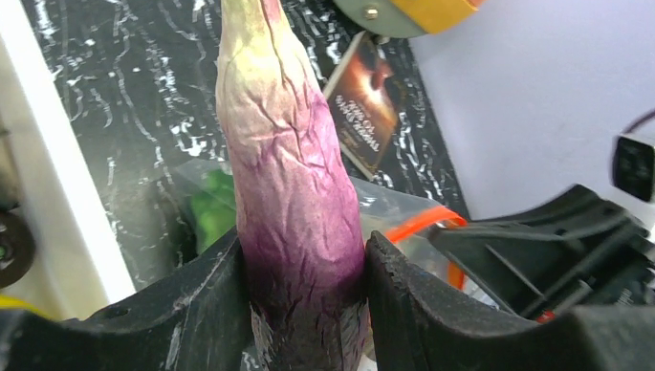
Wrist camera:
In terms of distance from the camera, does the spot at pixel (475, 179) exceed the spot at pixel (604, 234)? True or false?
true
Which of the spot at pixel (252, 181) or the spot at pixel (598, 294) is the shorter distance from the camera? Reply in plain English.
Pretty sure it's the spot at pixel (252, 181).
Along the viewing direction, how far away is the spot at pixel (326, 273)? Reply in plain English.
That's 0.111 metres.
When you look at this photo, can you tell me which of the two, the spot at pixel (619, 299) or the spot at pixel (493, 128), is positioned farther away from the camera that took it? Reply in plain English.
The spot at pixel (493, 128), I'd say.
